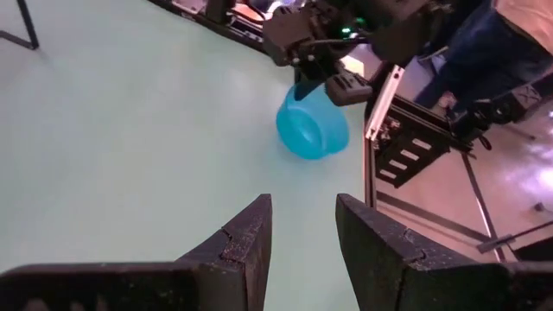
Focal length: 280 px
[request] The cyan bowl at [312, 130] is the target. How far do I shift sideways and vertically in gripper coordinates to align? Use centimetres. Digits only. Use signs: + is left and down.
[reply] -4.1, 5.5
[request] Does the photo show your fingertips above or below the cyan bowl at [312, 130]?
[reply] below
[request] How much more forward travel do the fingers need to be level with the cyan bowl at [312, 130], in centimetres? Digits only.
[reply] 33.8
